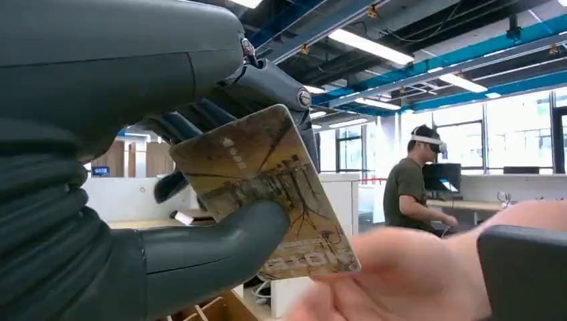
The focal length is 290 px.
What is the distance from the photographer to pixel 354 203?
599 mm
